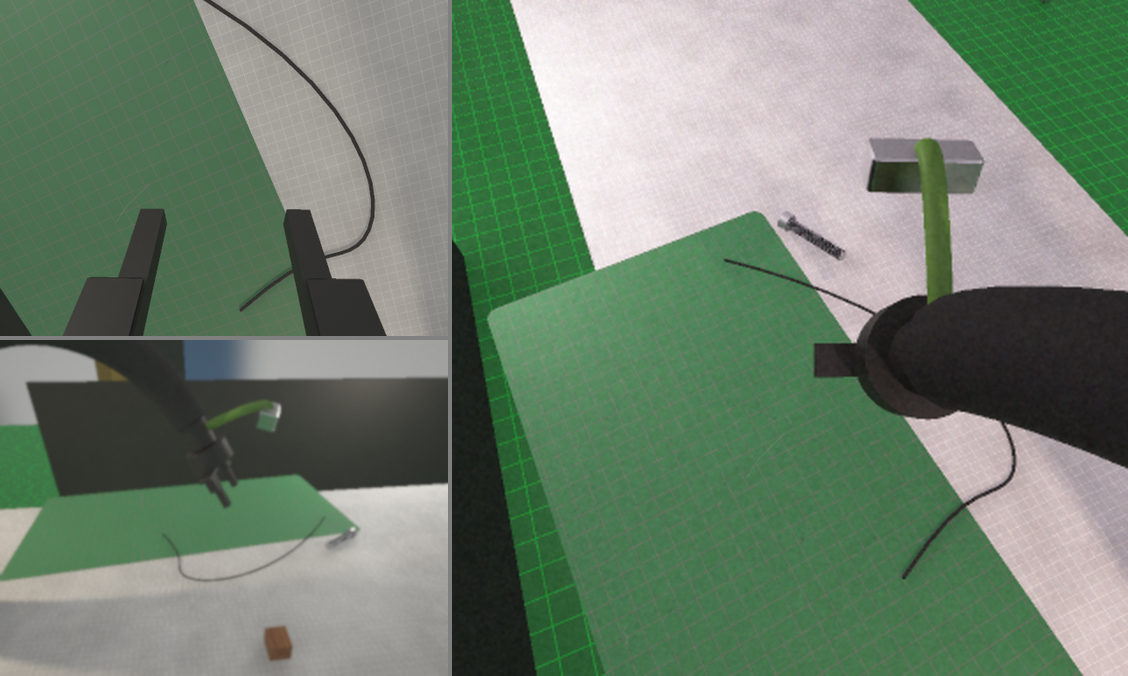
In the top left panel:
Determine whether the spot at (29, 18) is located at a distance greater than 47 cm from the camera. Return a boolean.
false
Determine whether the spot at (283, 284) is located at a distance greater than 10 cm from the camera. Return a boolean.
true
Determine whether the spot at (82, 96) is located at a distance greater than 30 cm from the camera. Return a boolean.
false
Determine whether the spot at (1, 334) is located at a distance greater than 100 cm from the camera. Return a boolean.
false
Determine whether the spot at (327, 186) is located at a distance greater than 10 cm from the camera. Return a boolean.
true
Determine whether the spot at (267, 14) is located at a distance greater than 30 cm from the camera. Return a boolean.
false
